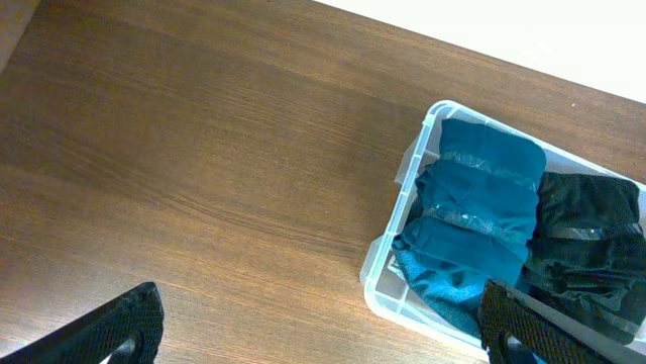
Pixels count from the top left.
distance, fingertips to the blue cloth at [458, 246]	32.5 centimeters
